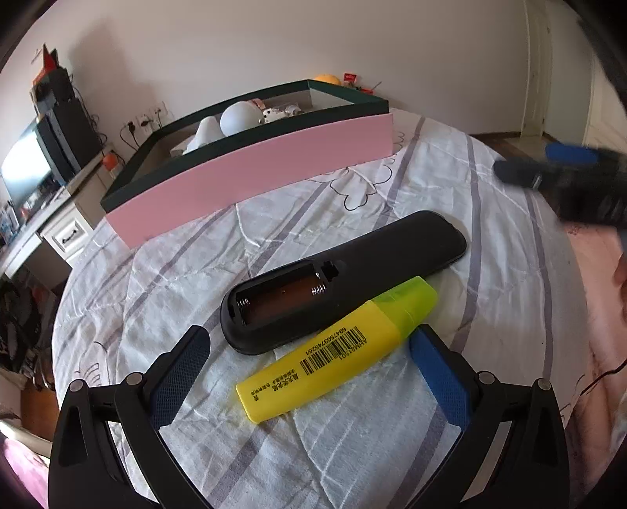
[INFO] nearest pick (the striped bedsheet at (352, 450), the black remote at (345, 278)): the striped bedsheet
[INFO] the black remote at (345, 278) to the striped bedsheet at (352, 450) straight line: 3.2 inches
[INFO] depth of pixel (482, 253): 4.8 inches
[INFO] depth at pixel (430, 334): 3.5 inches
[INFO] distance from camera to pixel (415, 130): 9.8 inches
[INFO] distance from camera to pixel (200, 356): 3.8 inches
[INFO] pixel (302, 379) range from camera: 3.5 inches
